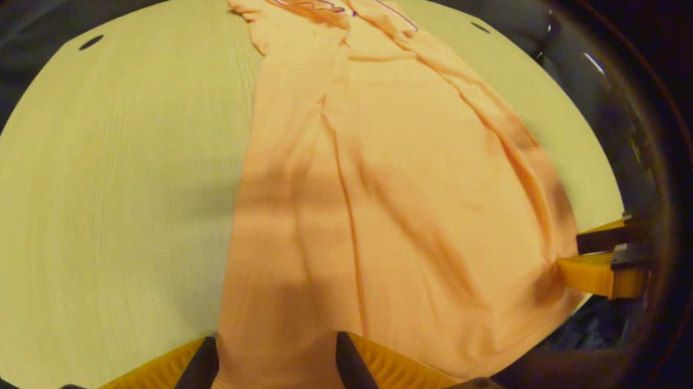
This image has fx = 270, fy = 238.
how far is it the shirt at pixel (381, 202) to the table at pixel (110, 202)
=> Approximately 181mm.
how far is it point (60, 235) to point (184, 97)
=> Approximately 163mm.
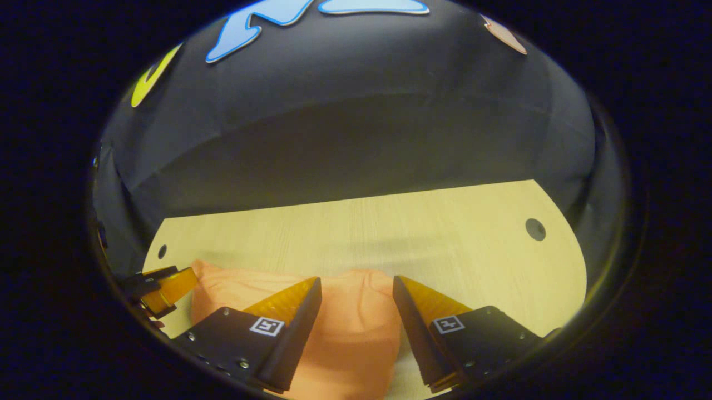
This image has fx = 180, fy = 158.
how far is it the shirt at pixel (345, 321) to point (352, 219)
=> Approximately 177mm.
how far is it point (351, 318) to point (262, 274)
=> Approximately 149mm.
